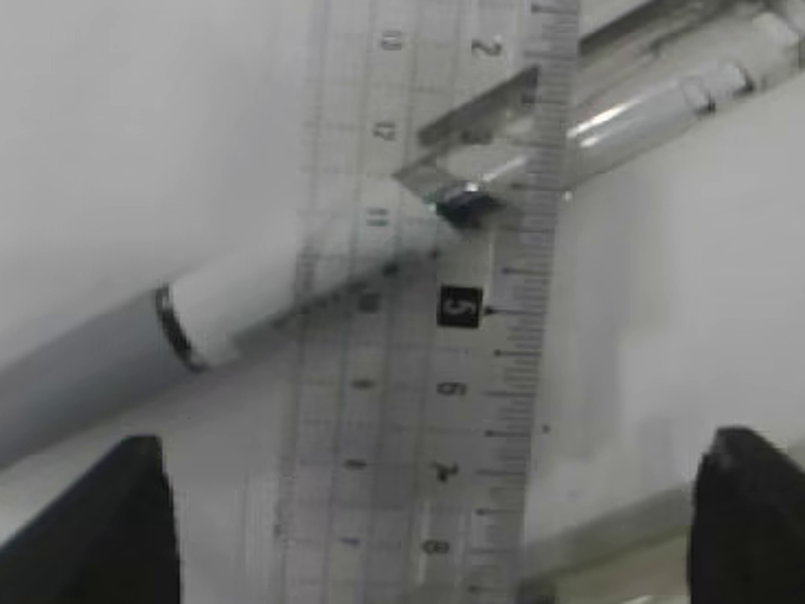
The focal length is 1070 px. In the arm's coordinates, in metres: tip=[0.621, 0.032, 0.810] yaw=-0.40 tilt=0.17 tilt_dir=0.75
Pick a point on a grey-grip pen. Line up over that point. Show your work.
Grey-grip pen: at (240, 312)
Spot straight below the gripper: (420, 407)
Error right in the image: about -0.021 m
Error up in the image: about 0.015 m
Image right, in the arm's axes = (cos(yaw), sin(yaw)) = (cos(-0.40), sin(-0.40)) = (0.921, -0.389)
Image up, in the arm's axes = (-sin(yaw), cos(yaw)) = (0.389, 0.921)
Move = error right * image right + error up * image up = -0.021 * (0.921, -0.389) + 0.015 * (0.389, 0.921) = (-0.014, 0.022) m
Goal = tip + move = (0.621, 0.032) + (-0.014, 0.022) = (0.607, 0.054) m
Length of the move = sqrt((-0.014)^2 + 0.022^2) = 0.026 m
Already lined up (within 0.02 m)? 0.026 >= 0.02, so no
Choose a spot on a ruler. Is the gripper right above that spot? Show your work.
Ruler: at (437, 258)
Spot straight below the gripper: (420, 407)
Error right in the image: about 0.002 m
Error up in the image: about 0.020 m
Image right, in the arm's axes = (cos(yaw), sin(yaw)) = (cos(-0.40), sin(-0.40)) = (0.921, -0.389)
Image up, in the arm's axes = (-sin(yaw), cos(yaw)) = (0.389, 0.921)
Move = error right * image right + error up * image up = 0.002 * (0.921, -0.389) + 0.020 * (0.389, 0.921) = (0.010, 0.018) m
Goal = tip + move = (0.621, 0.032) + (0.010, 0.018) = (0.631, 0.050) m
Length of the move = sqrt(0.010^2 + 0.018^2) = 0.021 m
Lined up (within 0.02 m)? 0.021 >= 0.02, so no
